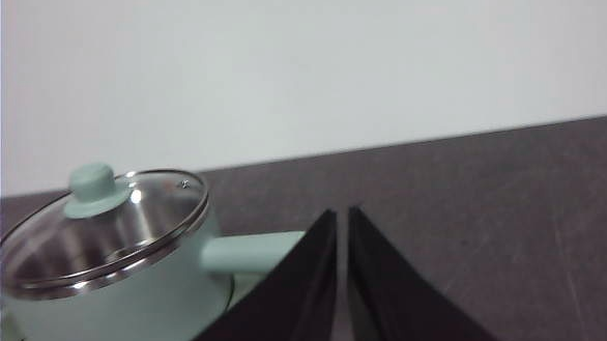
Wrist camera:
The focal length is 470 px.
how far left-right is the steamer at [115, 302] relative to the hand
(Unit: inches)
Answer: left: 6 in
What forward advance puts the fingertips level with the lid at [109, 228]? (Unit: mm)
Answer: 179 mm
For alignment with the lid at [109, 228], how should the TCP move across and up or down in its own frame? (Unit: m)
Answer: left: 0.17 m and down: 0.13 m
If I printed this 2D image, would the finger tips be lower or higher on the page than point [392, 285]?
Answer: higher
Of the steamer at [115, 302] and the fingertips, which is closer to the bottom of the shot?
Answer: the steamer at [115, 302]
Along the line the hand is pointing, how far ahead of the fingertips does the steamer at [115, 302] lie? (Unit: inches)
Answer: 5 in
